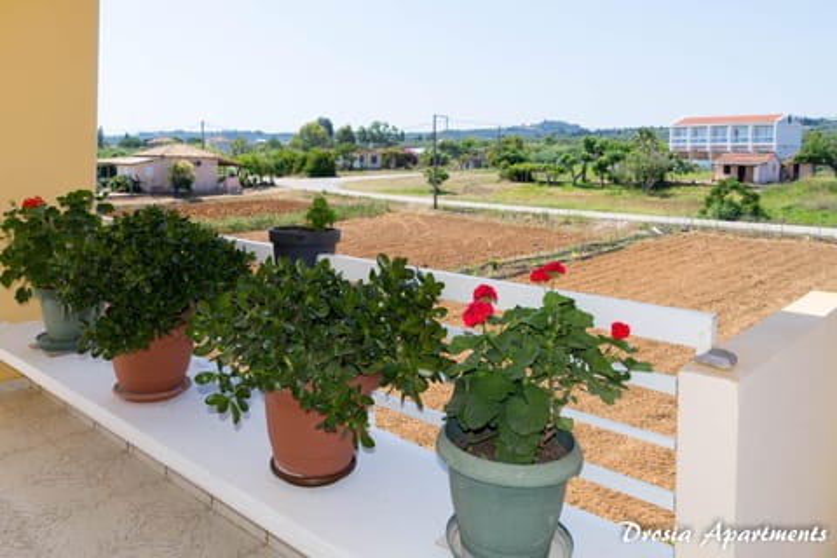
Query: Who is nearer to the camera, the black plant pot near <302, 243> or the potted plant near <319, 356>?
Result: the potted plant
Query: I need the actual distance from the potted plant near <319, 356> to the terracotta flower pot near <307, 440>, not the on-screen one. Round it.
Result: roughly 0.3 m
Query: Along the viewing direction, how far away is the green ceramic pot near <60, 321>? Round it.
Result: roughly 3.5 m
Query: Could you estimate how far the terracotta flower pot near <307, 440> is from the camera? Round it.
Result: roughly 2.5 m
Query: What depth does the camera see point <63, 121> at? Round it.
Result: roughly 4.2 m
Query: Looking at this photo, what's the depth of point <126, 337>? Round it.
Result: roughly 2.9 m
